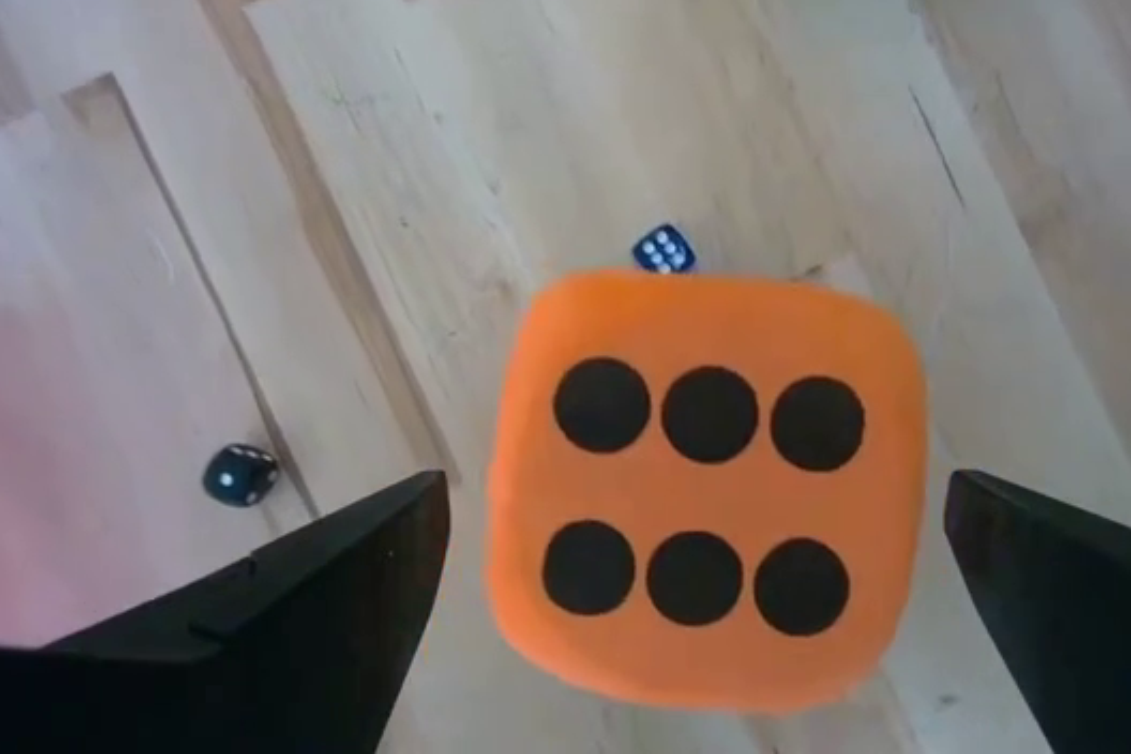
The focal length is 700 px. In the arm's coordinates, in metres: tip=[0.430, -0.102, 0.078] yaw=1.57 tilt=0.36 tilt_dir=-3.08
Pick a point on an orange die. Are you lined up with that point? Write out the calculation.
Orange die: pixel (703, 487)
Spot straight below the gripper: (699, 485)
Error right in the picture ≈ 0.000 m
Error up in the picture ≈ -0.001 m
Picture right, in the arm's axes = (cos(yaw), sin(yaw)) = (cos(1.57), sin(1.57)) = (0.001, 1.000)
Picture up, in the arm's axes = (-sin(yaw), cos(yaw)) = (-1.000, 0.001)
Move = error right × picture right + error up × picture up = 0.000 × (0.001, 1.000) + (-0.001) × (-1.000, 0.001) = (0.001, 0.000) m
New position = tip + move = (0.430, -0.102) + (0.001, 0.000) = (0.431, -0.102) m
Distance to move = √(0.001² + 0.000²) = 0.001 m
Lined up (within 0.02 m)? 0.001 < 0.02, so yes
